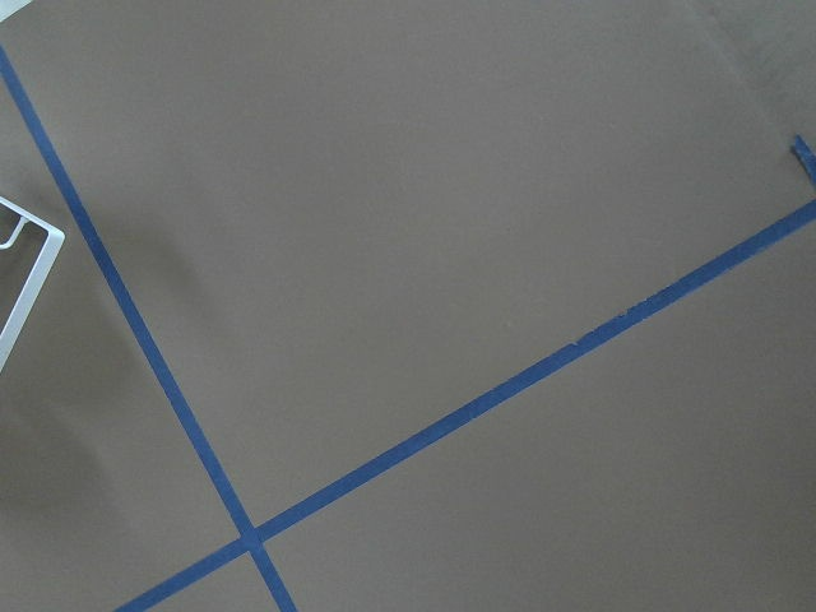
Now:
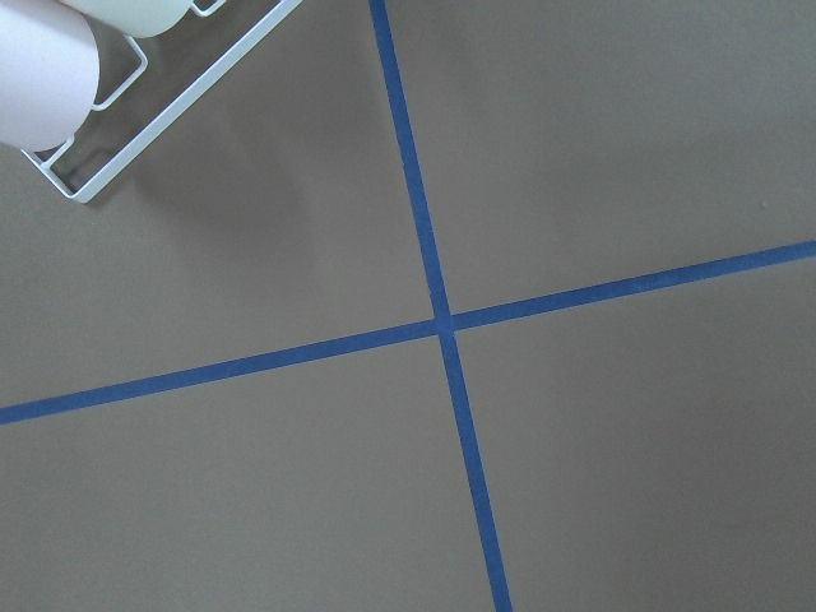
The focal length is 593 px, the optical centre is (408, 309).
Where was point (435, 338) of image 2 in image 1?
[247, 555]
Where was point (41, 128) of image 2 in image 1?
out of view
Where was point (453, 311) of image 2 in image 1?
[255, 524]
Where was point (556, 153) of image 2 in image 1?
[300, 344]
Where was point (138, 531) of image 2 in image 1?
out of view
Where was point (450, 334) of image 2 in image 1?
[259, 547]
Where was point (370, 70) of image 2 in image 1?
[117, 326]
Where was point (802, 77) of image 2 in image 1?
[506, 187]
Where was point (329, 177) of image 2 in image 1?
[112, 436]
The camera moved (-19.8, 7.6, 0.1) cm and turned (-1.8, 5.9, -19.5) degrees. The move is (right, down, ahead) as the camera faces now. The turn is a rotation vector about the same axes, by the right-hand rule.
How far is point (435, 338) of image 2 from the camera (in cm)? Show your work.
Same point in image 1: (247, 555)
Lens distortion: small
Without the rotation = (247, 555) rotated by (1.8, -5.9, 19.5) degrees = (109, 463)
Parallax in x = 109 - 435 = -326 px
Pixels from centre = 109 - 408 = -299 px
Depth = (focal length * move right - pixels from centre * move ahead) / parallax = (593 * (-19.8) - (-299) * 0.1) / (-326) = (-11741.4 - (-29.9)) / (-326) = -11711.5 / (-326) = 35.9 cm
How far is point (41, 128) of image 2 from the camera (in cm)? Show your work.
Same point in image 1: out of view, so can't triangulate
Estimated depth ≈ 27.7 cm
